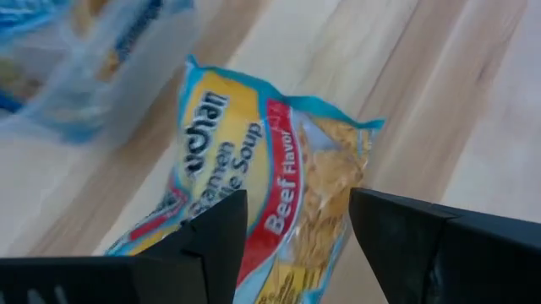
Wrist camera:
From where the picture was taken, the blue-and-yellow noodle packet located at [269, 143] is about 14 cm away.
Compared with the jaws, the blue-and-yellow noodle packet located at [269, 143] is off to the left.
